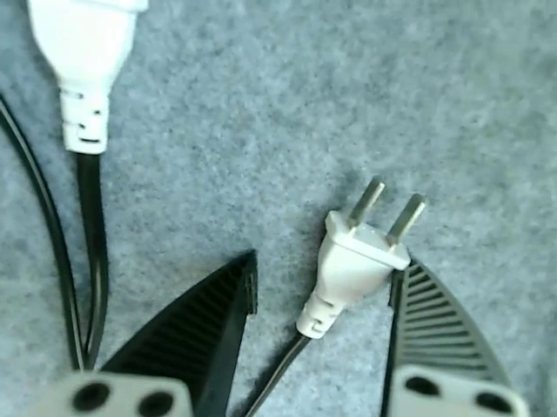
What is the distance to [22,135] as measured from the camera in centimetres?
10.0

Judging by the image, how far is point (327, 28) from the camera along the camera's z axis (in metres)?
0.097

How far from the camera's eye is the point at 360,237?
0.107 meters

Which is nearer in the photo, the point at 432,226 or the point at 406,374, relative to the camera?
the point at 406,374

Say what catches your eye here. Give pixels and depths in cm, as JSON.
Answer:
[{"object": "loose plug", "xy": [357, 257], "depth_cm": 10.9}]

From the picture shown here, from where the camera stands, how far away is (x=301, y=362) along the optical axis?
136 mm

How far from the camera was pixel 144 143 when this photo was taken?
10.4cm

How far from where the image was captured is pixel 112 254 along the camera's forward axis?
0.116m

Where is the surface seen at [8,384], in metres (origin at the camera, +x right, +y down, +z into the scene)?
(-0.091, 0.059, 0.131)

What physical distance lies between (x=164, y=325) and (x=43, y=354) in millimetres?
62

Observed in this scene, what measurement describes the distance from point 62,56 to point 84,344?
86mm

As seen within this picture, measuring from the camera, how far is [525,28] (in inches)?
3.96

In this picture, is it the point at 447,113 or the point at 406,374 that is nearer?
the point at 406,374

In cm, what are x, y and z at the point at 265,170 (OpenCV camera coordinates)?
(-0.4, -1.1, 10.9)

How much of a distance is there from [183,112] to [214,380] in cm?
6.5

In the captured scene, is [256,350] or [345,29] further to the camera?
[256,350]

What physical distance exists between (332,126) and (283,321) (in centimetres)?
6.5

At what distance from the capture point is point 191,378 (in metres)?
0.081
